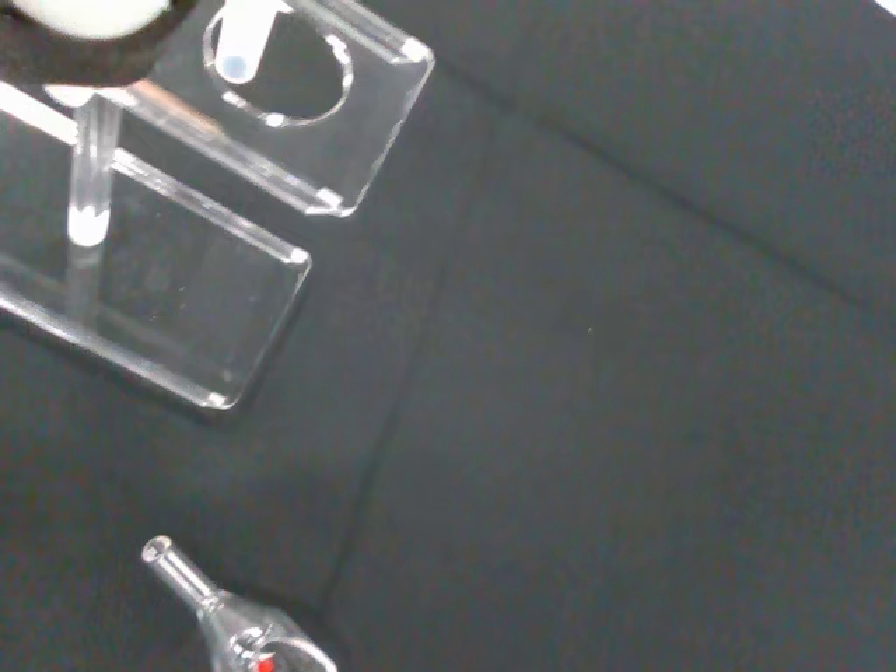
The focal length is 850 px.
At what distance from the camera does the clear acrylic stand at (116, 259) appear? roughly 419 mm
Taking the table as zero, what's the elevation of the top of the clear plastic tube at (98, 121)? roughly 111 mm
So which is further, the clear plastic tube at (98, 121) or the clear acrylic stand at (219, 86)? the clear plastic tube
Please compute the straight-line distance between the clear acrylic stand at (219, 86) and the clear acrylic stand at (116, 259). roughly 187 mm
